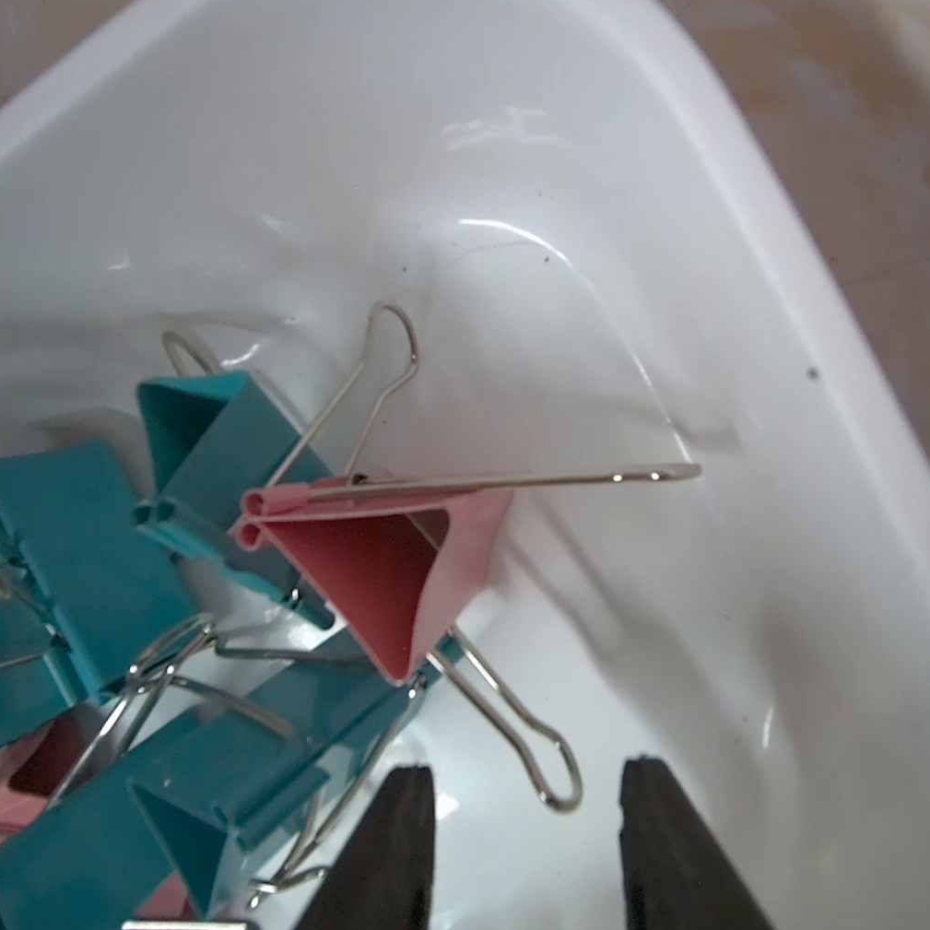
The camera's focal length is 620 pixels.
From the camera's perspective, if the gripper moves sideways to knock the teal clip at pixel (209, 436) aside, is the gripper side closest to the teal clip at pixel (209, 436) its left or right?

Left.

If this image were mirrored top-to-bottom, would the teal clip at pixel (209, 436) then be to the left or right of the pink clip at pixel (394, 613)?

Left.

